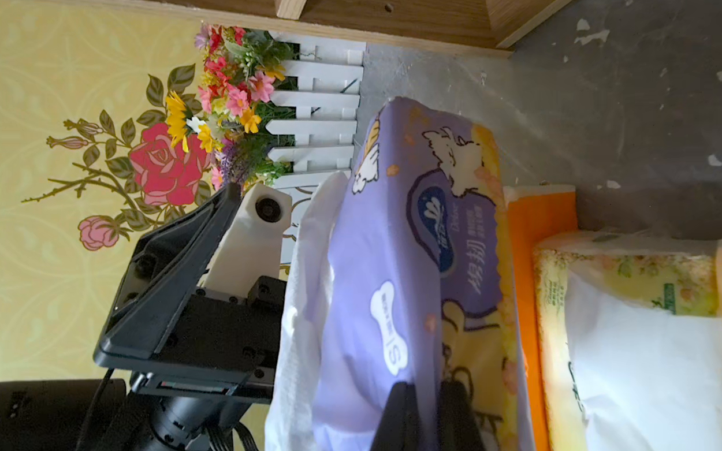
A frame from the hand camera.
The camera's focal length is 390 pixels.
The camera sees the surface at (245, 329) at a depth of 25.1 centimeters.
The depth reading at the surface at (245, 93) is 46.0 centimeters.
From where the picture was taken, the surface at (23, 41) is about 58.1 centimeters away.
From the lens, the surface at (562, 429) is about 20.8 centimeters away.
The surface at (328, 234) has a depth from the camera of 14.2 centimeters.
